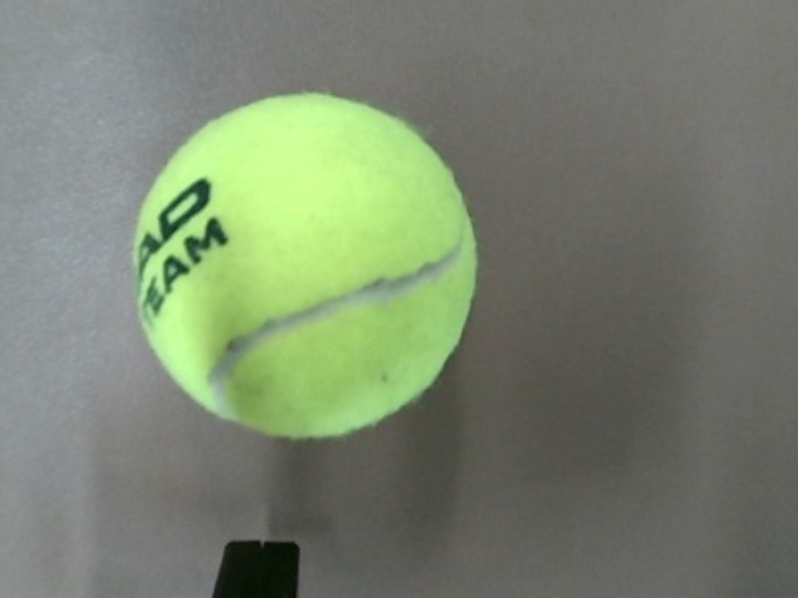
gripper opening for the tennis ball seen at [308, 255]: 61 millimetres
